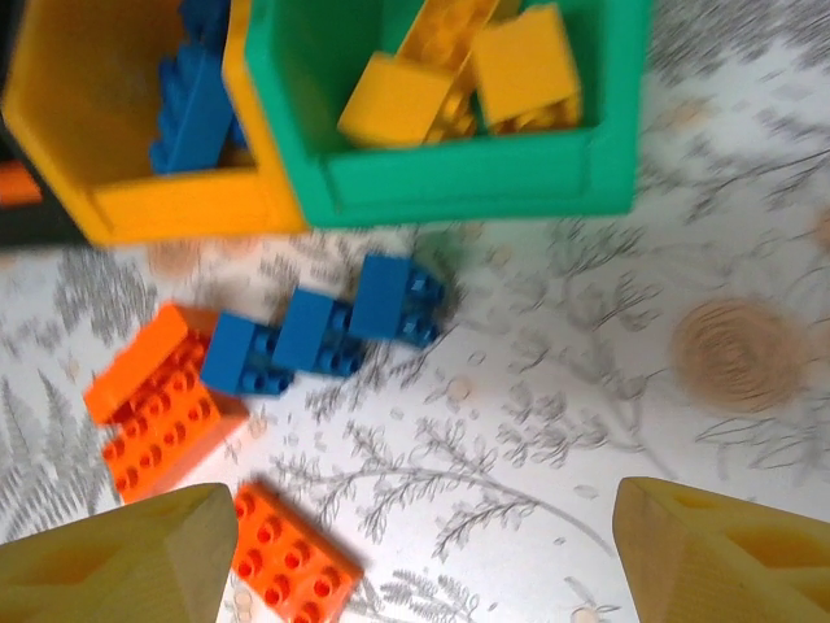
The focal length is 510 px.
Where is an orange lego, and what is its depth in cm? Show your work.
Pixel: (295, 570)
Opposite edges: (256, 591), (310, 528)
Apparent size = sqrt((310 - 256)^2 + (591 - 528)^2) = 83 px
True size ≈ 3.2 cm
Depth = focal length * true size / apparent size = 510 * 3.2 / 83 = 19.7 cm
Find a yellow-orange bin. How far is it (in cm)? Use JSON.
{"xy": [82, 97], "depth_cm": 22.7}
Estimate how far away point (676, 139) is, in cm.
18.9
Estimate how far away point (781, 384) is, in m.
0.16
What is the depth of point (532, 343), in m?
0.19
